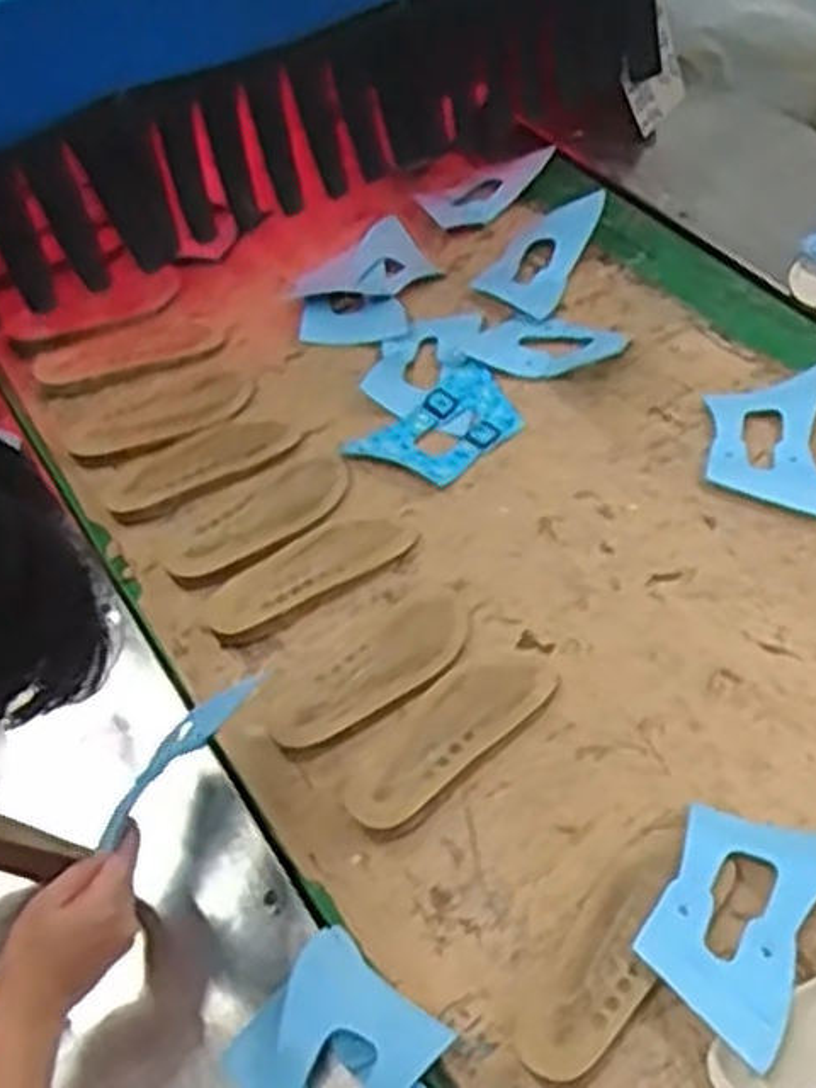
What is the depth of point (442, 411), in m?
1.209
